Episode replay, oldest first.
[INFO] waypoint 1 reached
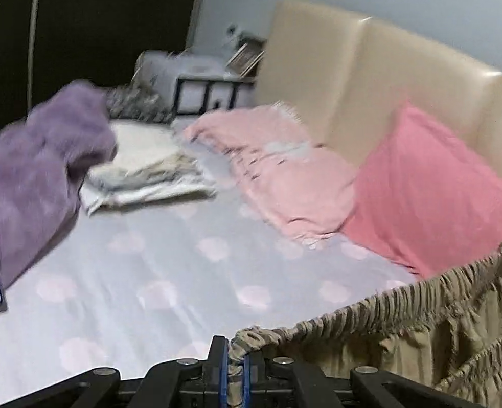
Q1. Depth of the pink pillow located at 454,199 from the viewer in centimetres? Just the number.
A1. 77.4

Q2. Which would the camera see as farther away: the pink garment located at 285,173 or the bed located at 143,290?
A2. pink garment

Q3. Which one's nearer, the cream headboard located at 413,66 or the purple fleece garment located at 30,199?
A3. purple fleece garment

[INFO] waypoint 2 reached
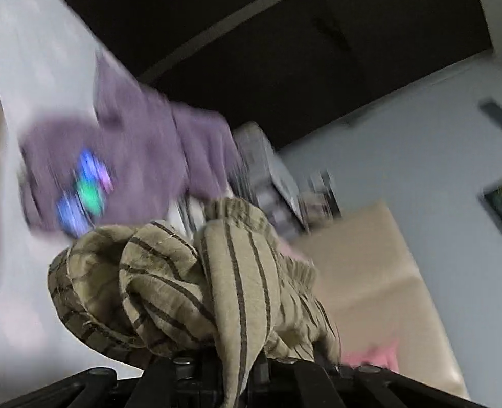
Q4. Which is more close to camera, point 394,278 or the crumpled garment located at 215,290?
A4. crumpled garment located at 215,290

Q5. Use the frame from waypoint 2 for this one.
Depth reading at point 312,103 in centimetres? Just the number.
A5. 227.2

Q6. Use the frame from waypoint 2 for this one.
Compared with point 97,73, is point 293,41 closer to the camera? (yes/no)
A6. no

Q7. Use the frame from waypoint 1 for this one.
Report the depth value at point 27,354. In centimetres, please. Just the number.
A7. 45.2

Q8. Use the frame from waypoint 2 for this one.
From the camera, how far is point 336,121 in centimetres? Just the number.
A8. 236.9

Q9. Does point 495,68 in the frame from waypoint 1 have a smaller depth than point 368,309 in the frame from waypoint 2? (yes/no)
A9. yes

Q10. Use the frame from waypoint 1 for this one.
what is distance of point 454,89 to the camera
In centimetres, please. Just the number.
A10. 83.5

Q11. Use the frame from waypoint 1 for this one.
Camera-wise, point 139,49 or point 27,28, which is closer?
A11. point 27,28

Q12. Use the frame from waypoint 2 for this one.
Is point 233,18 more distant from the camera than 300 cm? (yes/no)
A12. no

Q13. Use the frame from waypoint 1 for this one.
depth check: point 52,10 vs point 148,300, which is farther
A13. point 52,10

